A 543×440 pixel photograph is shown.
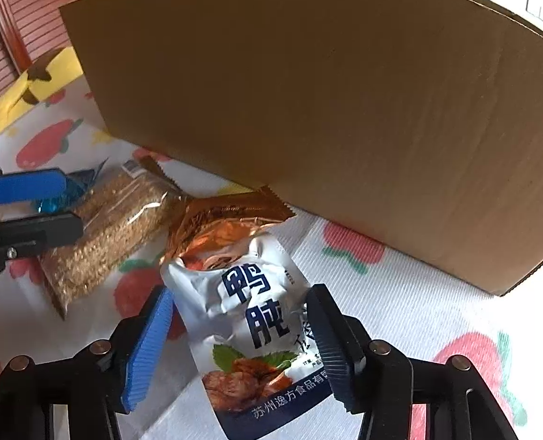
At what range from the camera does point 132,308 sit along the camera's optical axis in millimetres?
126

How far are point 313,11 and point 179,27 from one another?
0.196ft

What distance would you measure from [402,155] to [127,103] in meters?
0.164

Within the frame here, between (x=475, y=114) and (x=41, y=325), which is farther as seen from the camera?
(x=41, y=325)

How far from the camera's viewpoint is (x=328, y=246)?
148mm

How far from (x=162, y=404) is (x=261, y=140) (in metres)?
0.128

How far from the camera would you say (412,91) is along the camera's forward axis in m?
0.080

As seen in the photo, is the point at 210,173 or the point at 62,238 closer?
the point at 62,238

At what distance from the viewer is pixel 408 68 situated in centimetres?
7.4

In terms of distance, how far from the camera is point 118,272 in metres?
0.137

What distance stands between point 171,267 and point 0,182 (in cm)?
11.6

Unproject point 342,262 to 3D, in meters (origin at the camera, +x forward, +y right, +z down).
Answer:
(0.142, 0.036, 0.021)

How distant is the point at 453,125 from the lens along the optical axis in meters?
0.080

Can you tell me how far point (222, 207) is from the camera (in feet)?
0.450

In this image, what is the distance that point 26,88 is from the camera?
42.4 cm

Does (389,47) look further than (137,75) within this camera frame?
No

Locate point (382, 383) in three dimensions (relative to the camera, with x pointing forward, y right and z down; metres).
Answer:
(0.062, 0.029, 0.041)
